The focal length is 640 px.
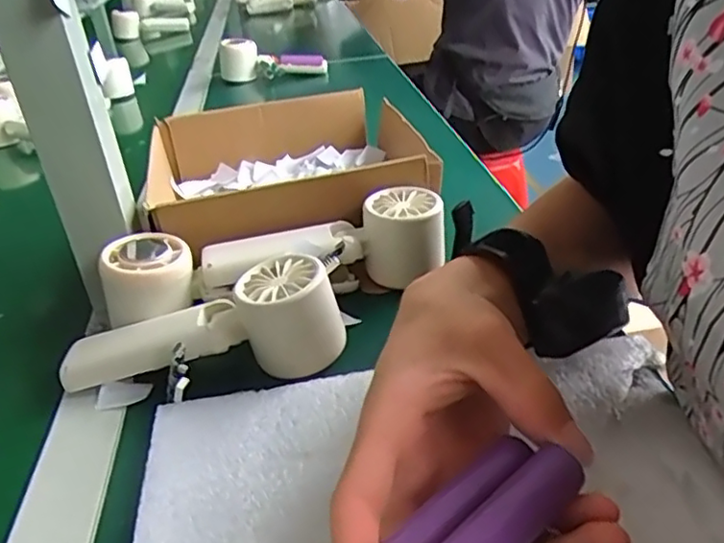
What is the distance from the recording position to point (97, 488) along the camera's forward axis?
1.055ft

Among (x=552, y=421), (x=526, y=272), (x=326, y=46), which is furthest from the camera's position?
(x=326, y=46)

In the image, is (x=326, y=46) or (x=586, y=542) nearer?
(x=586, y=542)

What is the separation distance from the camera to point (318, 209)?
0.473 metres

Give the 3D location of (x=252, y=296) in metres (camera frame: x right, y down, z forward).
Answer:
(-0.061, 0.014, 0.359)

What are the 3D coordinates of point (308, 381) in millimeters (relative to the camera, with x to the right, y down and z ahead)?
(-30, 62, 360)

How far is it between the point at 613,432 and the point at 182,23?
1.610 m

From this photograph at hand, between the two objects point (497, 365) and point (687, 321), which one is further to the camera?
point (687, 321)

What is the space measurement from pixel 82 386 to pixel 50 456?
0.172 ft

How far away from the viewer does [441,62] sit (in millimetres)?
1375

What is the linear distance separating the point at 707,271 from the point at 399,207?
0.219 meters

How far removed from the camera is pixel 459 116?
133.2 centimetres

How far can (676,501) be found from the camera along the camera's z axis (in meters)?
0.268

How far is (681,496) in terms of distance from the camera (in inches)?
10.63

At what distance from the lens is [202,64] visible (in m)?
1.121

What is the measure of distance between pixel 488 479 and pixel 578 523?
0.031 meters

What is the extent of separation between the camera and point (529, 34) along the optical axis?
1.281 metres

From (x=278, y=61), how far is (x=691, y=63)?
822mm

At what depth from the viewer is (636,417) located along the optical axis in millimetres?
318

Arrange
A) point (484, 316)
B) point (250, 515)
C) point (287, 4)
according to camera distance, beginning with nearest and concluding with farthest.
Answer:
1. point (484, 316)
2. point (250, 515)
3. point (287, 4)

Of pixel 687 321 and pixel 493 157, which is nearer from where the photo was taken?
pixel 687 321

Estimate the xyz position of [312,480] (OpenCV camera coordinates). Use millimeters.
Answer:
(-23, 98, 301)

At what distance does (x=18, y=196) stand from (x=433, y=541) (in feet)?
2.741
